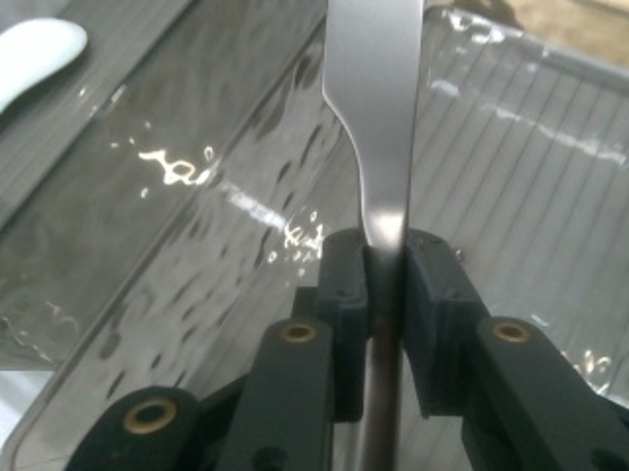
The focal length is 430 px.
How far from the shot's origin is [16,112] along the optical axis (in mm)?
242

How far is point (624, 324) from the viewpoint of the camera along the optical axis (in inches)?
6.58

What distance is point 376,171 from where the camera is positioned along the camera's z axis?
0.276 feet

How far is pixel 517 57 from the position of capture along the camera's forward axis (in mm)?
214

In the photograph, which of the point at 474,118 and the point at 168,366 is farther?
the point at 474,118

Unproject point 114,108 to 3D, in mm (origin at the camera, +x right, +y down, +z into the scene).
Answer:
(-65, -41, 143)

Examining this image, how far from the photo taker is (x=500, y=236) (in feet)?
0.61

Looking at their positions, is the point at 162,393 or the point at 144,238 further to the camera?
the point at 144,238

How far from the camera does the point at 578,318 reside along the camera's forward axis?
0.17 m

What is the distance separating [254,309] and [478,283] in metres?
0.10

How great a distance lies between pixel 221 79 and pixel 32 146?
0.398ft

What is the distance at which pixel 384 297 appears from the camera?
85 mm

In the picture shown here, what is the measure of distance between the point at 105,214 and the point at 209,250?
0.04m

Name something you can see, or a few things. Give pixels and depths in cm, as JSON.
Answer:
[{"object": "knife", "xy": [374, 118], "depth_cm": 8.2}]

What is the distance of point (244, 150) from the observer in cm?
13.9

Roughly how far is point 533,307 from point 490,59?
0.423ft

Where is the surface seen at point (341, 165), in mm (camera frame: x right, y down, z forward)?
(13, -34, 208)
